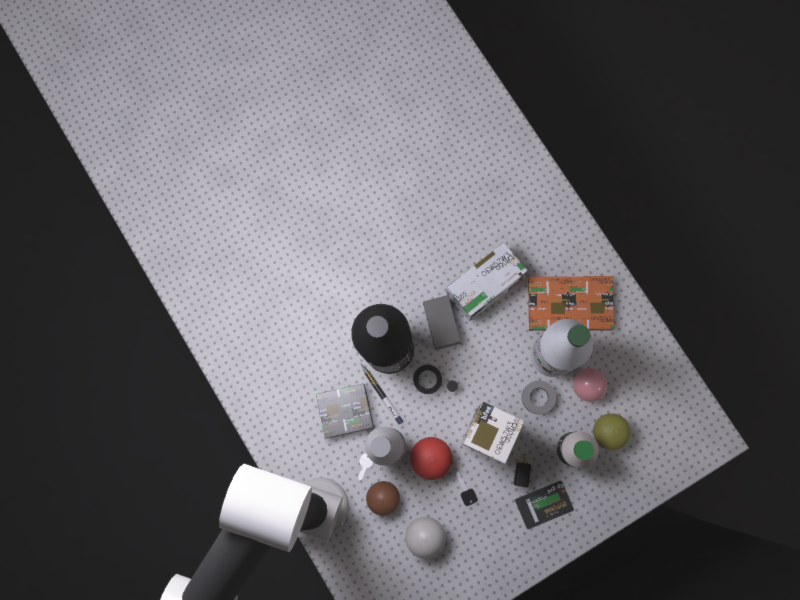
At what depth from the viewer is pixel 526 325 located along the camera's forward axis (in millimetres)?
1578

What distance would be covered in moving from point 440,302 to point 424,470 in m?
0.28

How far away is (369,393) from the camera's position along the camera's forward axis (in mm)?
1571

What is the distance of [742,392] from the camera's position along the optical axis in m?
2.33

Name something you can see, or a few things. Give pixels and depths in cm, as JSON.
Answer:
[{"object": "key", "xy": [467, 493], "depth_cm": 153.6}, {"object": "ball", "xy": [425, 537], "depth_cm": 146.6}]

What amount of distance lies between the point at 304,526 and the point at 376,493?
0.32 metres

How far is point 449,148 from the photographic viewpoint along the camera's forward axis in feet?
5.35

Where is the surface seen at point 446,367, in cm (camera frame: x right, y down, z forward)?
(8.0, 11.6, 157.2)

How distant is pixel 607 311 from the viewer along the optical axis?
1.55 metres

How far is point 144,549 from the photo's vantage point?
7.644 feet

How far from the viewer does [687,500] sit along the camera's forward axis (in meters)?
2.29

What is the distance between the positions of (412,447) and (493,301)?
11.24 inches

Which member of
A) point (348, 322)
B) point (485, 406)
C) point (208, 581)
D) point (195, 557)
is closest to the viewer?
point (208, 581)

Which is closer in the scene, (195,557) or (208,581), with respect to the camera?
(208,581)

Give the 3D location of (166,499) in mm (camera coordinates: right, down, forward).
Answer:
(-601, 513, 2347)

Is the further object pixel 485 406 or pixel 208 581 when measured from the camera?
pixel 485 406

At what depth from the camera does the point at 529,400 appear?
153.9 cm

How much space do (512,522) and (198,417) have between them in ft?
3.64
